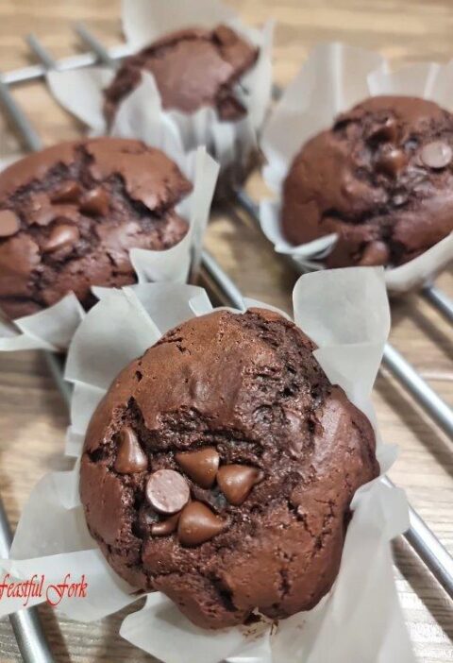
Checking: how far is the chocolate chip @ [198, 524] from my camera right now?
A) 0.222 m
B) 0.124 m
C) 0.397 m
A) 0.222 m
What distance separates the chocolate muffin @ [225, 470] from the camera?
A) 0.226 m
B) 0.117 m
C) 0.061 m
A) 0.226 m
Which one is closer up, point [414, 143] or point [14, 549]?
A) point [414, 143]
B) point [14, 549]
B) point [14, 549]
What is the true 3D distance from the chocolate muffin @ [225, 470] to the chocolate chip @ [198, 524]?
0.013 m.
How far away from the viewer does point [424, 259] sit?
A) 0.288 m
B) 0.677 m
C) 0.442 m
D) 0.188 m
A) 0.288 m
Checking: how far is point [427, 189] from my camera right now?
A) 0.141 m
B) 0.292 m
B) 0.292 m
